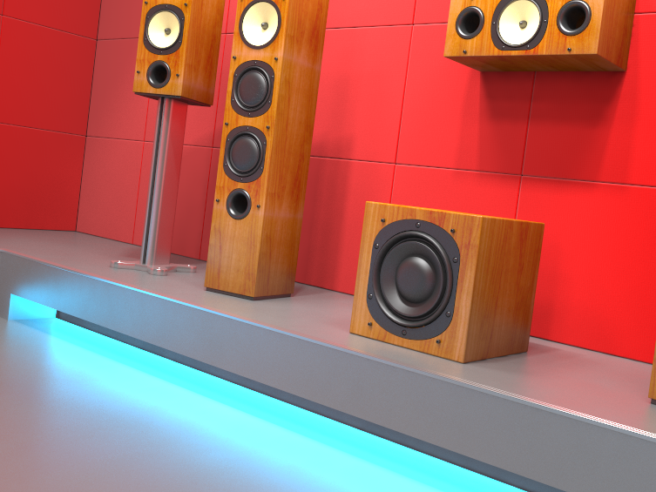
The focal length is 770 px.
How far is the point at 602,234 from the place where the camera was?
2.26m

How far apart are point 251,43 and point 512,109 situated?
87 cm

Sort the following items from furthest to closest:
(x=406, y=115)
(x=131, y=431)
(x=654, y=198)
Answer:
1. (x=406, y=115)
2. (x=654, y=198)
3. (x=131, y=431)

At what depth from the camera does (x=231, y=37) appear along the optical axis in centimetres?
335

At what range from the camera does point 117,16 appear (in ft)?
12.8

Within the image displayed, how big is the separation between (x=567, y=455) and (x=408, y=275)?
630 millimetres

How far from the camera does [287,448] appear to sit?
1.87 meters

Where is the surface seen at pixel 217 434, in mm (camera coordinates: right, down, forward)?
(-269, 461, 1909)

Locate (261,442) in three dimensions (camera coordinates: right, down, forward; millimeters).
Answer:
(-159, 476, 1889)

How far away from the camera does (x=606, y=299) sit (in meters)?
2.25

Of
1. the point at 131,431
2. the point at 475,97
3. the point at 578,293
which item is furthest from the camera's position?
the point at 475,97

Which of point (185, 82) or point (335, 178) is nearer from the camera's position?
point (185, 82)

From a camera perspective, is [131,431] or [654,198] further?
[654,198]

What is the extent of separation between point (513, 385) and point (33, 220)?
2932mm

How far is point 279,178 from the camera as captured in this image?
2480mm

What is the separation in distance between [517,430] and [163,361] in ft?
4.47

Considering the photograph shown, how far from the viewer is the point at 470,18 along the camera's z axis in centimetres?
235

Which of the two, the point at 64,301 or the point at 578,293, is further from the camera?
the point at 64,301

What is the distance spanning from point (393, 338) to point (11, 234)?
225 centimetres

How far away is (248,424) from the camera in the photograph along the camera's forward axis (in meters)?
2.02

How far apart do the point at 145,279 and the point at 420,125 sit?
108 centimetres

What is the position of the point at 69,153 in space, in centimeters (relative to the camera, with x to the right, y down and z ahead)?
(-132, -47, 400)

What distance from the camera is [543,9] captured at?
84.8 inches
